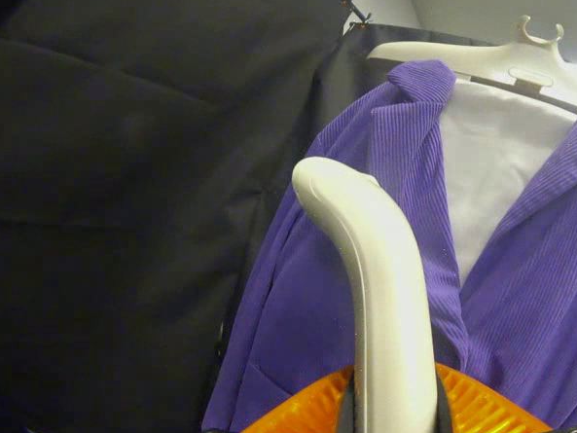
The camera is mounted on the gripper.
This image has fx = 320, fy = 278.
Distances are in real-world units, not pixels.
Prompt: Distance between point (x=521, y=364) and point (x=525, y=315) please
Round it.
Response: 4 centimeters.

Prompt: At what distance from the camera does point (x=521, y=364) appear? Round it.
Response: 15 centimeters.

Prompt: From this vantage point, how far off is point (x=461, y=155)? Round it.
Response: 21 centimeters.

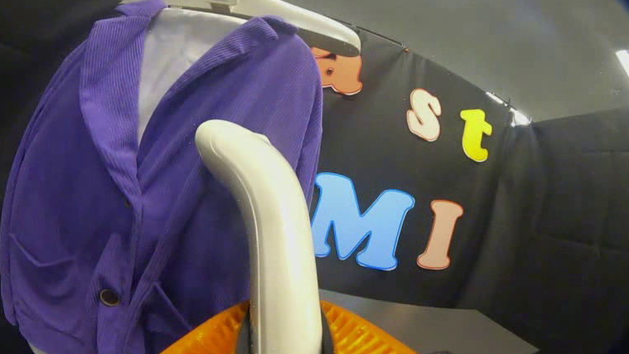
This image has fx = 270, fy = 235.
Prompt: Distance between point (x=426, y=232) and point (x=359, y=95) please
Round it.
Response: 61 centimeters.

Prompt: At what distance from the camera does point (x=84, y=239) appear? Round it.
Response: 18 centimeters.

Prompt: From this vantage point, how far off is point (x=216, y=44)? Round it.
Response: 22 centimeters.

